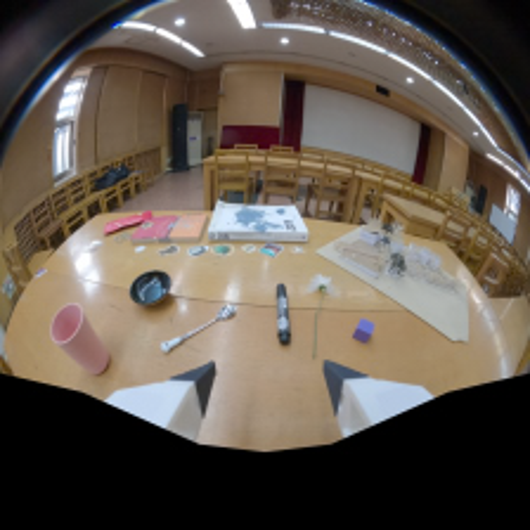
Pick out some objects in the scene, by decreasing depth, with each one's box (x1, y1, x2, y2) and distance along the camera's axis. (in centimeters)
- wooden chair: [305, 161, 355, 220]; 248.0 cm
- wooden chair: [263, 154, 300, 203]; 233.0 cm
- wooden chair: [215, 154, 256, 203]; 222.2 cm
- white box: [208, 201, 308, 241]; 60.3 cm
- orange book: [163, 213, 208, 244]; 59.1 cm
- red book: [130, 215, 177, 244]; 56.6 cm
- small sticker: [260, 244, 284, 258]; 55.0 cm
- small sticker: [211, 244, 234, 256]; 53.4 cm
- small sticker: [187, 246, 208, 258]; 51.9 cm
- black bowl: [130, 270, 170, 305]; 38.4 cm
- silver spoon: [161, 305, 237, 353]; 36.1 cm
- black marker: [277, 284, 291, 345]; 35.3 cm
- purple cube: [353, 319, 374, 343]; 31.3 cm

